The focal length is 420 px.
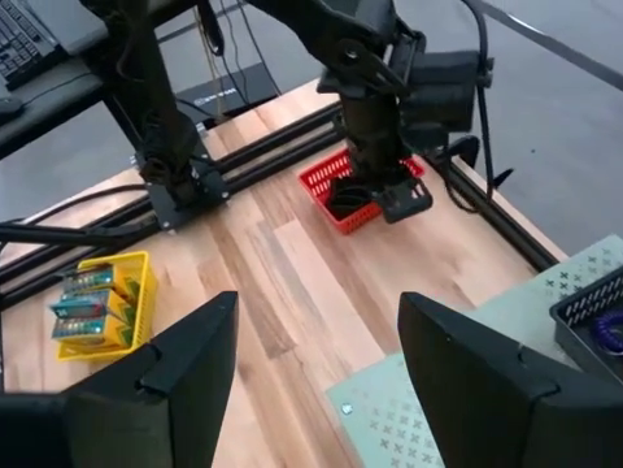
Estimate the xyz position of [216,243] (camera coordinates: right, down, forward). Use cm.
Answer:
(-15.3, 1.5, 66.7)

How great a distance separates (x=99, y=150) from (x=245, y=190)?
1735mm

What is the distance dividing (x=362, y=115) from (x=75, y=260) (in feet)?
1.746

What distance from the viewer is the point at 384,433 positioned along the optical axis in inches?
14.07

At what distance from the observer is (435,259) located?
0.596 metres

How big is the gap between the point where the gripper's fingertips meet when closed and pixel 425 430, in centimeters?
29.8

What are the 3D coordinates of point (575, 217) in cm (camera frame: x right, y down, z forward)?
(94.6, -5.8, 158.4)

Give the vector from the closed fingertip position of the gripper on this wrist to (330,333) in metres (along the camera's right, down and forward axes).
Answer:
(0.022, 0.111, 0.448)

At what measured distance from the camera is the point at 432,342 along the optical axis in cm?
8.9

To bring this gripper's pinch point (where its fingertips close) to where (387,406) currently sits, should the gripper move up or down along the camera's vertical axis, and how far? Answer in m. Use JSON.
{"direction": "down", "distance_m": 0.130}

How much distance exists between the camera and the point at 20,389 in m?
0.570

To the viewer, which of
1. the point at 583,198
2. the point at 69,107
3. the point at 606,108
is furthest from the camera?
the point at 606,108

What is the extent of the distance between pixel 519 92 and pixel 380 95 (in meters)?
1.863

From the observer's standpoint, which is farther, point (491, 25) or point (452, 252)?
point (491, 25)

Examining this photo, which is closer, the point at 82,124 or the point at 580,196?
the point at 580,196

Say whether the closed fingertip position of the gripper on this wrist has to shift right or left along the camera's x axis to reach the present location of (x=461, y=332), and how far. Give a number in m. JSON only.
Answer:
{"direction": "right", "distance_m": 0.026}

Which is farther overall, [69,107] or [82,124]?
[82,124]

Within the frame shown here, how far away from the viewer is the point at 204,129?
0.801 m

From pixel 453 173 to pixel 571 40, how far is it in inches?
77.95

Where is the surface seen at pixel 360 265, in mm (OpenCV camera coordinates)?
(68, 45, 607)

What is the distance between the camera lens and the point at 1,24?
1033mm

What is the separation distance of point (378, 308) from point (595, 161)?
1.569m

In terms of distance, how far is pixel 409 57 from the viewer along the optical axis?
0.400 metres

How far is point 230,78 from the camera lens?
1.718 meters

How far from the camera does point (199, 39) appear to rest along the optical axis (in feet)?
8.543

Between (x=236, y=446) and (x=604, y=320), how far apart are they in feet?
1.308

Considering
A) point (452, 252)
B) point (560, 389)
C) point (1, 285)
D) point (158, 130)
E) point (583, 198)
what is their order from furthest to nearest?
point (583, 198) > point (1, 285) > point (452, 252) > point (158, 130) > point (560, 389)
